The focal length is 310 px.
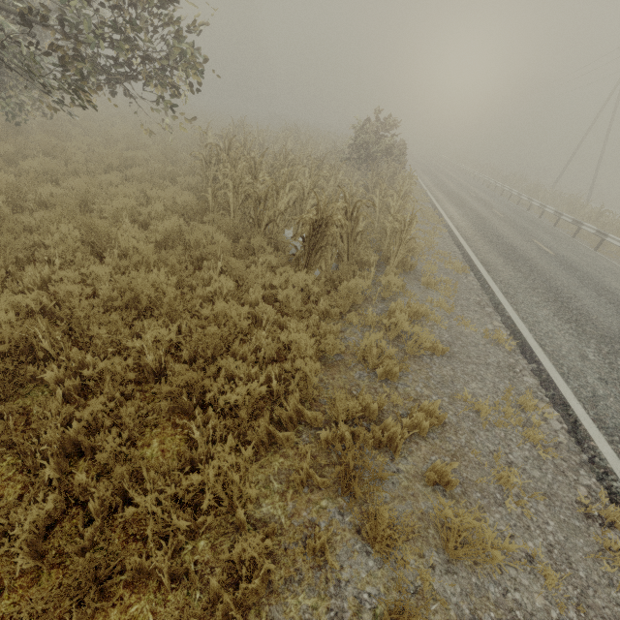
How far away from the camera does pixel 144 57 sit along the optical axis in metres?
6.98

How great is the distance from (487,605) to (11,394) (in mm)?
4946

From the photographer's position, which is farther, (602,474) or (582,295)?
(582,295)

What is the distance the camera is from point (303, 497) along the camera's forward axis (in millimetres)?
2963

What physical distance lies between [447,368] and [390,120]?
14.5 m

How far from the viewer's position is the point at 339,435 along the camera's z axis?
11.2ft

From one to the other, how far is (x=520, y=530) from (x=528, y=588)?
50cm

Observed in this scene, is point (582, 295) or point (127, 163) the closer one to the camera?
point (582, 295)

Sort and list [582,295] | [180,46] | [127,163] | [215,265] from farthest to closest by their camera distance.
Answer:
[127,163] > [582,295] > [180,46] > [215,265]

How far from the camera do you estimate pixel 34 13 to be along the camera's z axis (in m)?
5.45

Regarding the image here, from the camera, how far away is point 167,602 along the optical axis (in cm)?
228

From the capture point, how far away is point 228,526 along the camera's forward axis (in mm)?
2732

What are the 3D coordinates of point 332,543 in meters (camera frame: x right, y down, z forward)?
(0.19, 2.00, 2.65)

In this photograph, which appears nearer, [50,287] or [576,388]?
[50,287]

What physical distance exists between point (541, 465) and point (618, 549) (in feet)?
2.89

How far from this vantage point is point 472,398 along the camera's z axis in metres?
4.51

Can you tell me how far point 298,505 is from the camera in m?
2.90

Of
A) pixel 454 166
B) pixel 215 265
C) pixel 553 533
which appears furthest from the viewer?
pixel 454 166

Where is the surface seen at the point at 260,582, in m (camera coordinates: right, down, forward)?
(-0.36, 1.99, 2.26)

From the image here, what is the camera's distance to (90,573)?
2094 millimetres

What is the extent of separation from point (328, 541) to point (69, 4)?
10081 mm

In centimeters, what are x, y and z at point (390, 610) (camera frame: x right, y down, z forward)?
(58, 217, 224)
